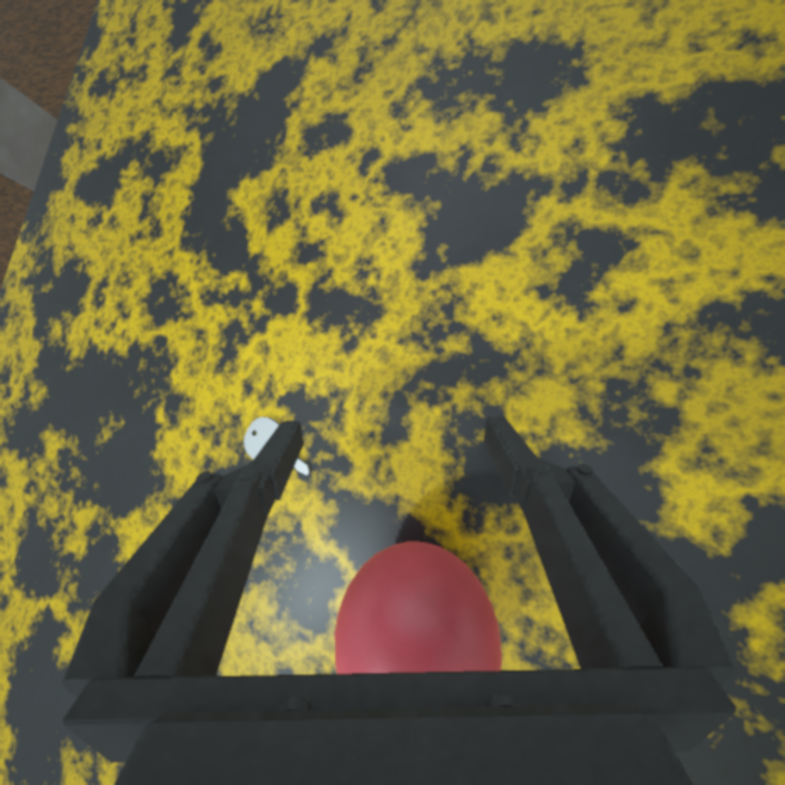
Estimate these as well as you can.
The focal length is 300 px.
The up/down move of the end effector in its own frame that lines it up with the key is 2.8 cm down.
Relative to the gripper's fingertips, the ball is positioned 0.7 cm to the right, 3.3 cm down and 6.3 cm back.
Moving straight along its axis, the tool tip reaches the level of the point at (541,39) after 12.3 cm.
Compared with the fingertips, the key sits off to the side by 8.3 cm to the left.
The lateral correction needed for the point at (676,139) is to the right.
